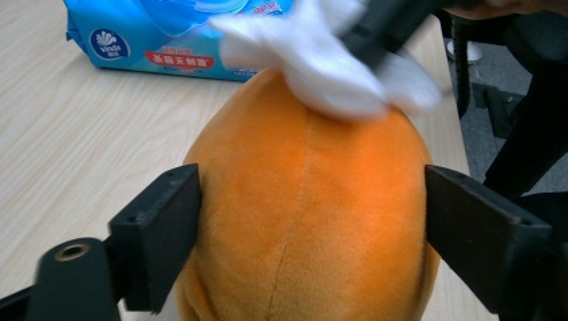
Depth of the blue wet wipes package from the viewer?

0.240 metres from the camera.

